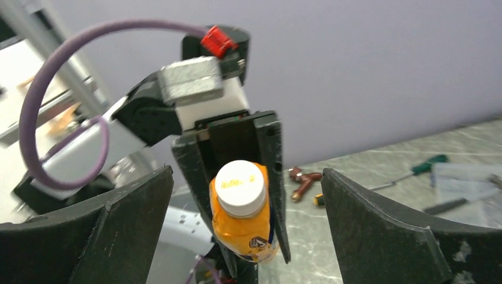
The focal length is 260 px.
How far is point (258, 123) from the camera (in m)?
0.211
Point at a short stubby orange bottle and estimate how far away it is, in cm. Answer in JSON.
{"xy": [243, 216], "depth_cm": 15.7}
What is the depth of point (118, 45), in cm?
57.4
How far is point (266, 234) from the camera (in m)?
0.178
